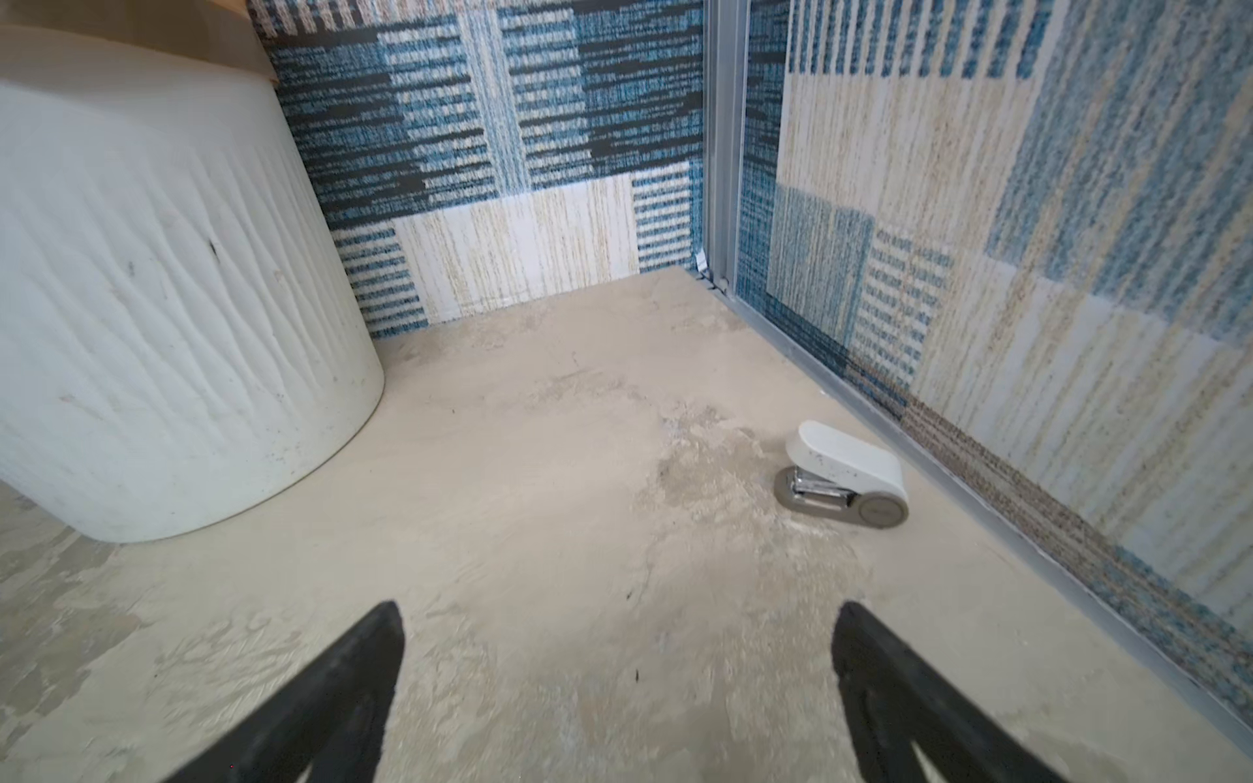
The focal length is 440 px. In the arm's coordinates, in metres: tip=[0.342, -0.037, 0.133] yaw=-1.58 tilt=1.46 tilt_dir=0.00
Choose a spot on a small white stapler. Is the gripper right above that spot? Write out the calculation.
Small white stapler: pixel (847, 467)
Where the gripper would land: below the picture
Offset right in the picture ≈ 0.113 m
Offset up in the picture ≈ 0.118 m
Picture right, in the arm's axes = (cos(yaw), sin(yaw)) = (cos(-1.58), sin(-1.58)) = (-0.009, -1.000)
Picture up, in the arm's axes = (-sin(yaw), cos(yaw)) = (1.000, -0.009)
Move = offset right × picture right + offset up × picture up = 0.113 × (-0.009, -1.000) + 0.118 × (1.000, -0.009) = (0.117, -0.114) m
New position = tip + move = (0.342, -0.037) + (0.117, -0.114) = (0.459, -0.151) m
Length of the move = √(0.117² + (-0.114)²) = 0.163 m
Lined up (within 0.02 m)? 0.163 ≥ 0.02, so no
